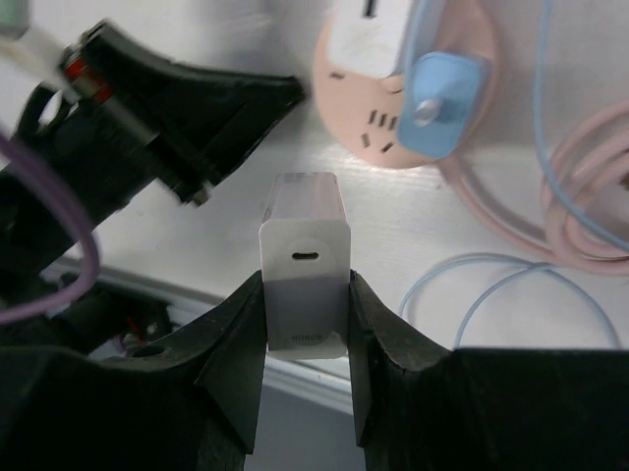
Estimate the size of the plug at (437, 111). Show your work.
True size: about 4.3 cm
Edges: (428, 156), (451, 53)
Size in pixels = sqrt((451 - 428)^2 + (156 - 53)^2) = 106 px
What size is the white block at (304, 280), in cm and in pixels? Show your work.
True size: about 7.2 cm
Edges: (304, 173), (304, 358)
Size in pixels = 358 - 173 = 185 px
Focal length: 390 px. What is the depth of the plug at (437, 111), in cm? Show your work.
Distance from the camera = focal length * true size / size in pixels = 390 * 4.3 / 106 = 15.8 cm
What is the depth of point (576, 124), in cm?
20.2
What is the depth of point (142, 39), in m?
0.31
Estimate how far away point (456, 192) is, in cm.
24.5
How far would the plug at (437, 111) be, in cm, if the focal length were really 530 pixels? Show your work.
Distance from the camera = focal length * true size / size in pixels = 530 * 4.3 / 106 = 21.5 cm
